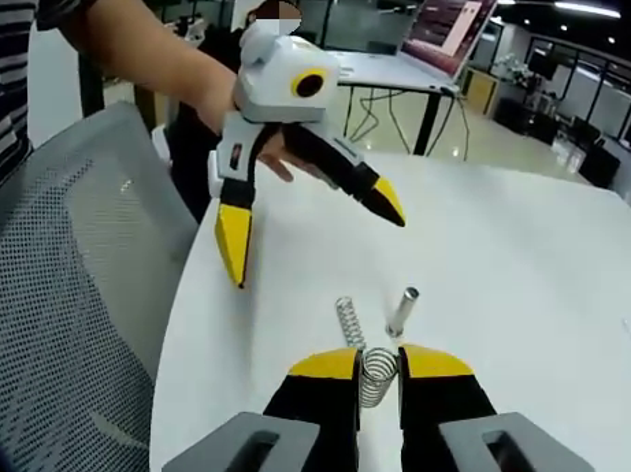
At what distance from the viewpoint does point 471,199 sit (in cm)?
44.4

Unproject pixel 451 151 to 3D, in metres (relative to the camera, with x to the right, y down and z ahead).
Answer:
(1.419, -0.911, 2.754)

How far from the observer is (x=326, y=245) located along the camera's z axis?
13.13 inches

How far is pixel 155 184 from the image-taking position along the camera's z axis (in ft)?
0.937

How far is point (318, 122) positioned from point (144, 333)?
0.832 ft

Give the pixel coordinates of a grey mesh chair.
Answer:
(44, 352)

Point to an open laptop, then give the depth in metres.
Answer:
(446, 32), 0.490 metres

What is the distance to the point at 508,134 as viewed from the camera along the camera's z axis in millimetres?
3731

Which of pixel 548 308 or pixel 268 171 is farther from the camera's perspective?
pixel 268 171

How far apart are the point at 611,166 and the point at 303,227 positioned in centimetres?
485.3

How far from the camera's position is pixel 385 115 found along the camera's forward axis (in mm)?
2973

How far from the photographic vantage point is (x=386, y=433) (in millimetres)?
177

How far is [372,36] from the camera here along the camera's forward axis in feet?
13.807

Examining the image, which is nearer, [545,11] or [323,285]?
[323,285]

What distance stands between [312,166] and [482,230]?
0.276m

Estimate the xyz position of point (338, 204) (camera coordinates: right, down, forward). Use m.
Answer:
(0.032, -0.043, 0.398)

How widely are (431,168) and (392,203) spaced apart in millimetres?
322

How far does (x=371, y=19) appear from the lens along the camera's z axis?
403.5 cm

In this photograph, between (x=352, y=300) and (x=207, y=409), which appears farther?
(x=352, y=300)
